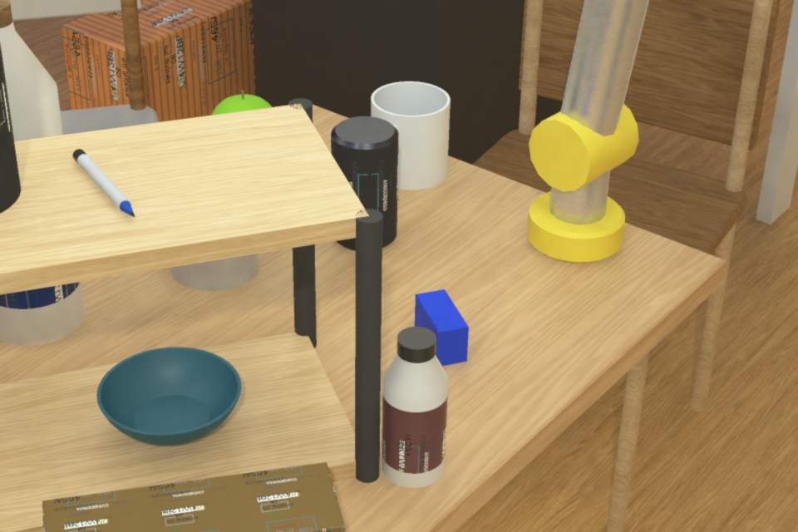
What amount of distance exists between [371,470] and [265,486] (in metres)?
0.13

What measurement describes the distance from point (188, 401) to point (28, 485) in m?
0.15

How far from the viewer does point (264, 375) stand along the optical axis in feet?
4.12

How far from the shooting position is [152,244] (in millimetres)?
1004

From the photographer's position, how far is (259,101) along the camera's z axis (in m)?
1.58

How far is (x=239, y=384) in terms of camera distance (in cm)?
118.9

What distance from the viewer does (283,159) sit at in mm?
1110

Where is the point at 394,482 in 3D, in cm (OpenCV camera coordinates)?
(-0.4, 17.4, 116.5)

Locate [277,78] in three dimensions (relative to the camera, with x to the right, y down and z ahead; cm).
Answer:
(-24.4, -37.5, 290.8)

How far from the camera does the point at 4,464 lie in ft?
3.78

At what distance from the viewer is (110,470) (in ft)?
3.77

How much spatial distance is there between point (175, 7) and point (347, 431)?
79.89 inches

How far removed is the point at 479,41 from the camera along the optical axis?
106.65 inches

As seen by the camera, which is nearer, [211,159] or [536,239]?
[211,159]

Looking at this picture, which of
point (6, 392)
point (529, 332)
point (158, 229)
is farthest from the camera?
point (529, 332)

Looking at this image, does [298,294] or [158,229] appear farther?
[298,294]

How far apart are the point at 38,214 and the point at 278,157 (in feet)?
0.61

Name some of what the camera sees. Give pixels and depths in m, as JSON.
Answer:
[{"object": "bowl", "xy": [169, 395], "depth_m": 1.223}, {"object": "bottle", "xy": [414, 411], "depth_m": 1.120}]
